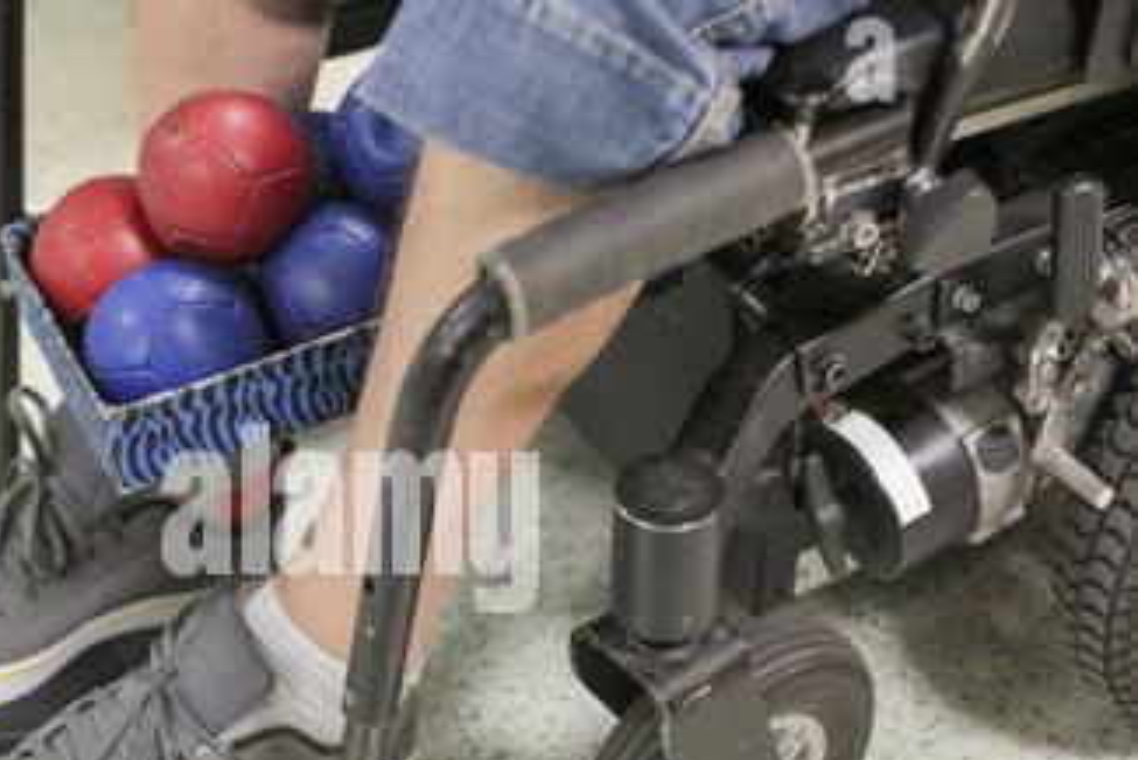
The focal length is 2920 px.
I want to know how far the black metal tube seen at <393, 597> is from the red boccia ball seen at <225, 176>. (in cm) A rough figure will do. Leave out the unit.

28

the depth at the black metal tube seen at <393, 597> in cm? A rough figure will do. Leave out the unit.

129

Planning a pinch grasp: is the red boccia ball seen at <225, 176> narrower than the 7cm finger gap?

No.

